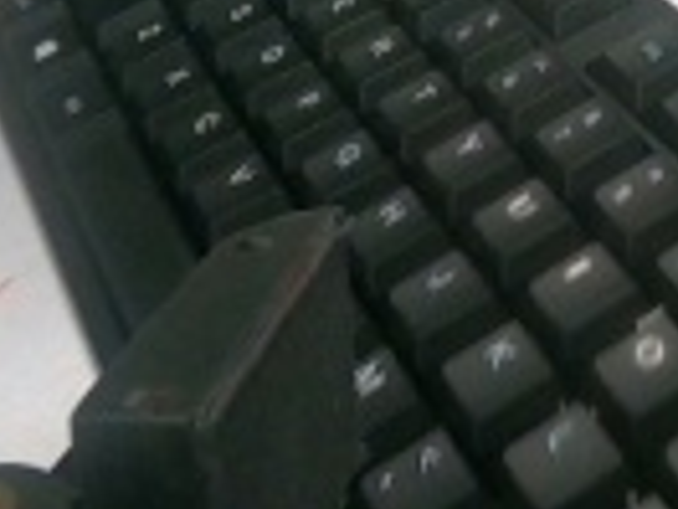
<question>Guess how far the point at <382, 285> is from the lens. Roughly is fine. Write numbers in words.</question>
<answer>eight inches</answer>
<question>Taking 20 inches as the threshold, is the point at <567, 84> beyond it from the camera?</question>
<answer>no</answer>
<question>Please give distance of the point at <660, 434> from the point at <372, 74>. Roughly is fine. Write numbers in words.</question>
<answer>four inches</answer>
